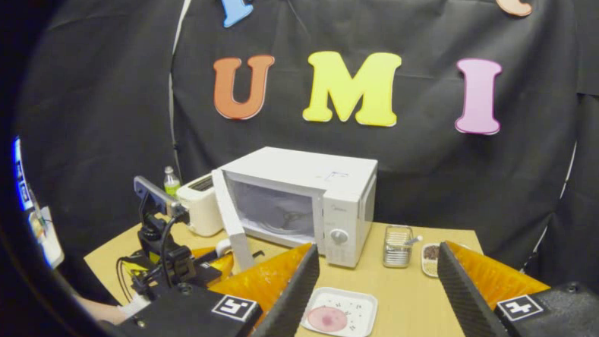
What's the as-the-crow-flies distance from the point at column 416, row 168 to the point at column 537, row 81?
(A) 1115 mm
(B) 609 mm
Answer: B
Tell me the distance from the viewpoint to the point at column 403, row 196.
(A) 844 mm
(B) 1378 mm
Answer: A
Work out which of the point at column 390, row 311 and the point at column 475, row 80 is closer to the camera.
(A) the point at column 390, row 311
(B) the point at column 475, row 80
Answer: A
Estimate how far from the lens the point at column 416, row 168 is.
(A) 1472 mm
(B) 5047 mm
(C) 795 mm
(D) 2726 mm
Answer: C
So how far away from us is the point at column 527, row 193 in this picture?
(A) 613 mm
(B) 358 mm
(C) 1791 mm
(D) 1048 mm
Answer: A
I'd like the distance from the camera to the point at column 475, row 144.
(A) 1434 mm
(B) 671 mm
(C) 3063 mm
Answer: B
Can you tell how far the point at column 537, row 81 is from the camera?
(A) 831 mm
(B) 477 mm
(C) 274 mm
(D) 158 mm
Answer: B
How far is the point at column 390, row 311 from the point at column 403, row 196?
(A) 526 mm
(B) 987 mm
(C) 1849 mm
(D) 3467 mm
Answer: A
